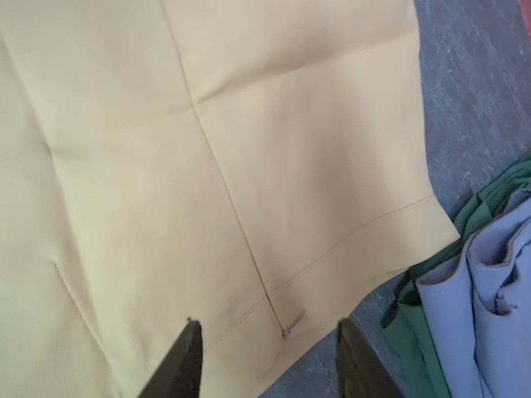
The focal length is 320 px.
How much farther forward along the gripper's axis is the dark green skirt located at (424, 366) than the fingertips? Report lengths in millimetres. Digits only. 94
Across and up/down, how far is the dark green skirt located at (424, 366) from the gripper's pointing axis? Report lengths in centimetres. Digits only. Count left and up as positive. -12.4, -15.6
